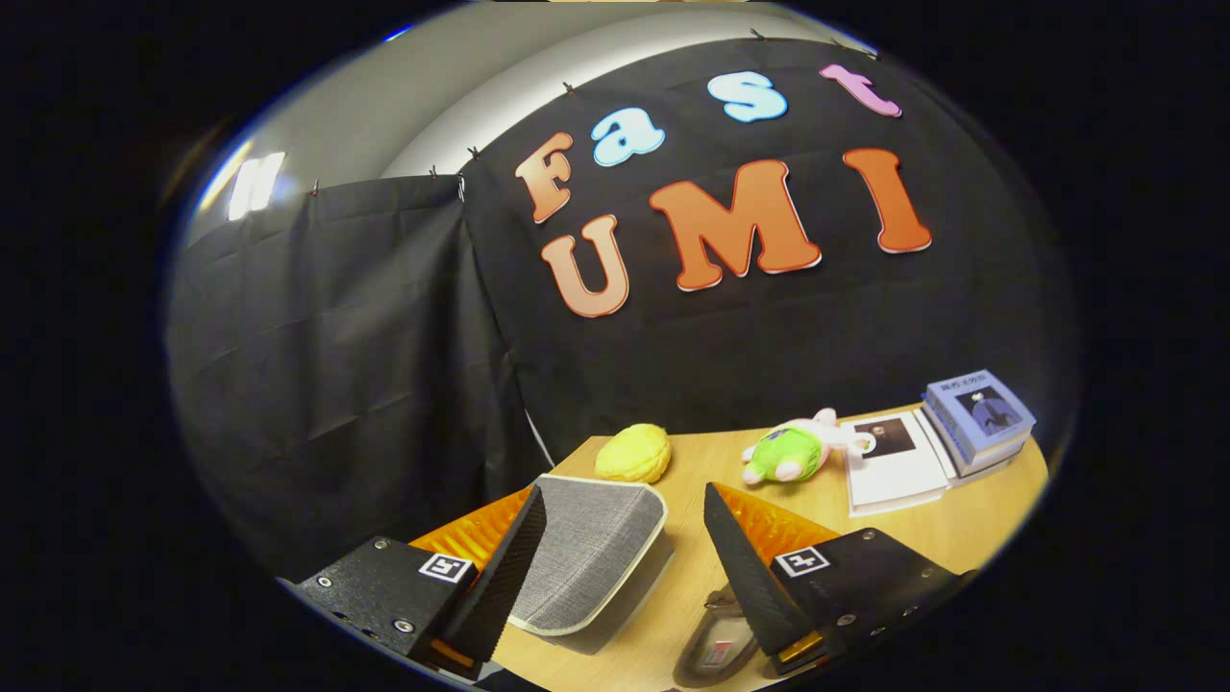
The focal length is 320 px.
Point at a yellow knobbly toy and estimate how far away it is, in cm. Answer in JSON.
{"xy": [634, 455], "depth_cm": 59.5}
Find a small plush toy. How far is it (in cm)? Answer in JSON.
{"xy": [788, 455], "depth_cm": 42.1}
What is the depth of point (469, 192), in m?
1.086
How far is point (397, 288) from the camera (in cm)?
87.6
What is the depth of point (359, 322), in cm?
75.4
